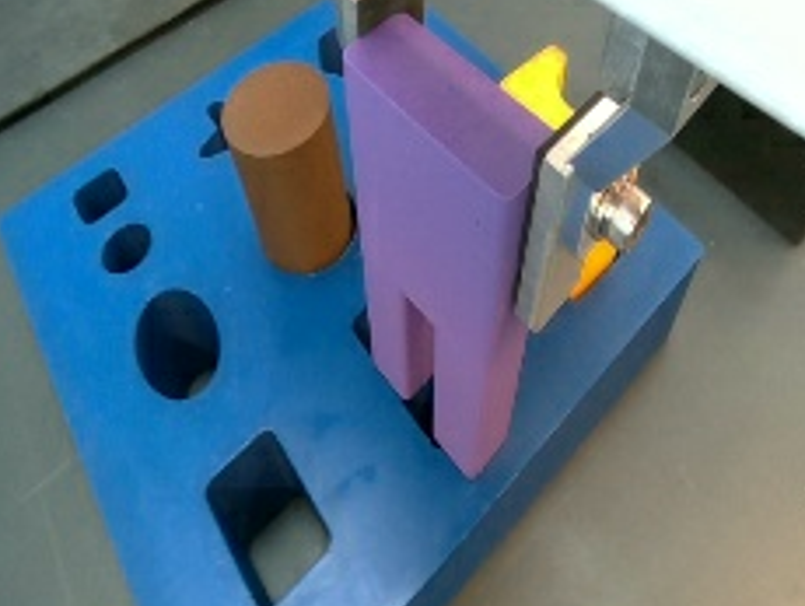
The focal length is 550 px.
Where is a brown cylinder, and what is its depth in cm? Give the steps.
Pixel: (278, 124)
Endpoints: (243, 178), (336, 159)
Size in the image = √((336 - 243)² + (178 - 159)²) = 95 px
Real size ≈ 3.4 cm
Distance from the camera = focal length · real size / size in the image = 550 · 3.4 / 95 = 19.7 cm
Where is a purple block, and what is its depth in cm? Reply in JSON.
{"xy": [442, 155], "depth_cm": 12.0}
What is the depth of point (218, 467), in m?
0.196
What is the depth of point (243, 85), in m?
0.209
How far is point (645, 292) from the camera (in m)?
0.220
